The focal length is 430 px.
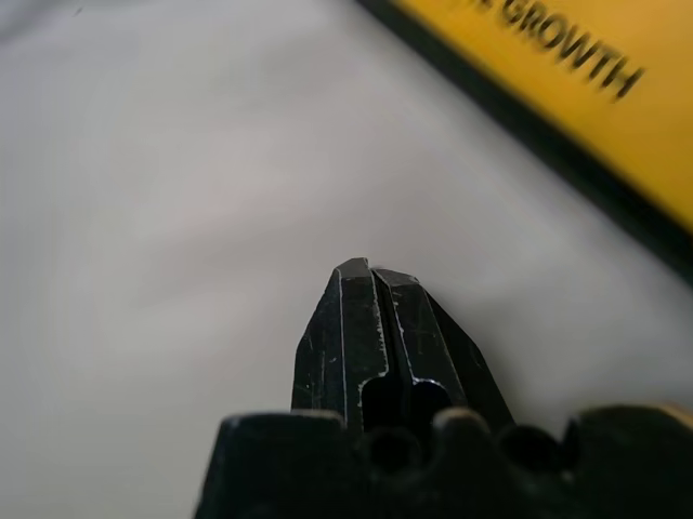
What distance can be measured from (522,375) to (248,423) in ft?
0.19

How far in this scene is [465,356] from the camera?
0.224ft

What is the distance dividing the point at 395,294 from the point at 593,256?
0.05 meters

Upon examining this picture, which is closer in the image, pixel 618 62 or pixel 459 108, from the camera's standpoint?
pixel 618 62

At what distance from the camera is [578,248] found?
3.96 inches

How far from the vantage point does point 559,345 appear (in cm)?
9.1

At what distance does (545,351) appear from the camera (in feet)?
0.29

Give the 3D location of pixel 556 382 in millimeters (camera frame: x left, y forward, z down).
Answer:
(-44, 87, 25)

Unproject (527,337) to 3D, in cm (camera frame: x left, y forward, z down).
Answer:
(-4.0, 9.2, 1.7)

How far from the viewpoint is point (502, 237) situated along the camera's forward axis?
104mm

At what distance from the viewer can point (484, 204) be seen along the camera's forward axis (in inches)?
4.28

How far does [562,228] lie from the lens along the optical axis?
0.10 metres

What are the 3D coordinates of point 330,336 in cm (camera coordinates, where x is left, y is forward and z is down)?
(0.2, 7.0, 1.3)

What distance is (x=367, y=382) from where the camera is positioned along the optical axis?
0.06 meters

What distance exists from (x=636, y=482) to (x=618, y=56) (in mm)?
79

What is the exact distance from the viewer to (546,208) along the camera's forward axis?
0.349 ft

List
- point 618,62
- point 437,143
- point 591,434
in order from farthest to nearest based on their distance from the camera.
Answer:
point 437,143, point 618,62, point 591,434

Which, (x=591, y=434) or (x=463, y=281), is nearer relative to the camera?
(x=591, y=434)

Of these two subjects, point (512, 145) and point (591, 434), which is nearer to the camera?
point (591, 434)

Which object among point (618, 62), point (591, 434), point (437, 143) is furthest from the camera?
point (437, 143)

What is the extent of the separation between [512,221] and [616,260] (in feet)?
0.08
